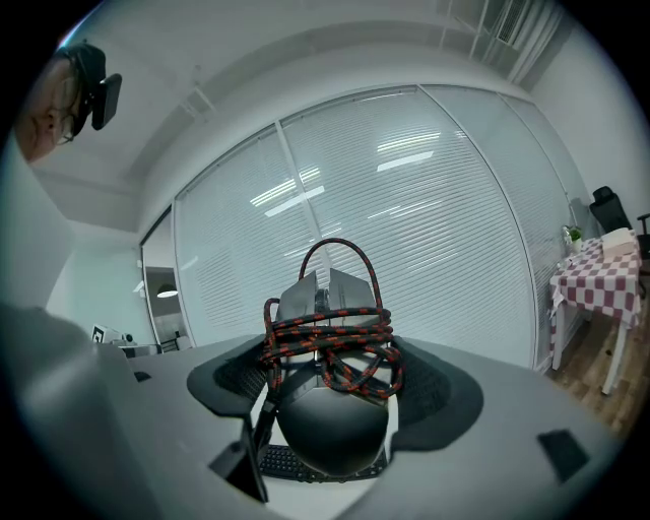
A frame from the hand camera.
depth reading for the spot at (191,305) (cm): 90
the spot at (459,210) or the spot at (230,257) nearer camera: spot at (459,210)
the spot at (252,166) z distance from camera (cm): 92
Euclidean the spot at (230,257)–the spot at (459,210) (cm): 137
straight-line distance the spot at (186,287) to the spot at (318,166) (cm): 129
camera range to the spot at (318,166) (cm): 83
estimated depth of the spot at (217,337) (cm): 83
camera depth of the spot at (186,287) (cm): 92
